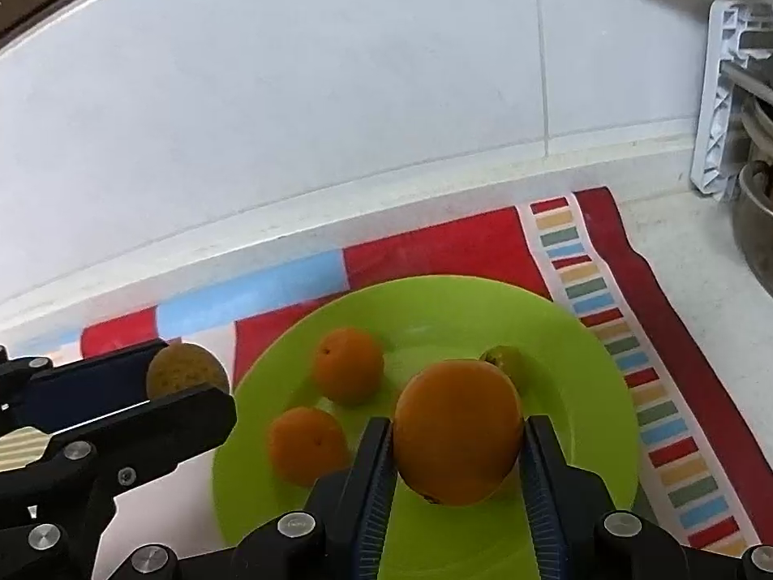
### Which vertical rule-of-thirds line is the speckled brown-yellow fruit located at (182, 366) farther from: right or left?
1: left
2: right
2

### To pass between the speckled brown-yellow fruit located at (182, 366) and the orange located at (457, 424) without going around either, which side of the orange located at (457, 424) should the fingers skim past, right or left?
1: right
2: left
2

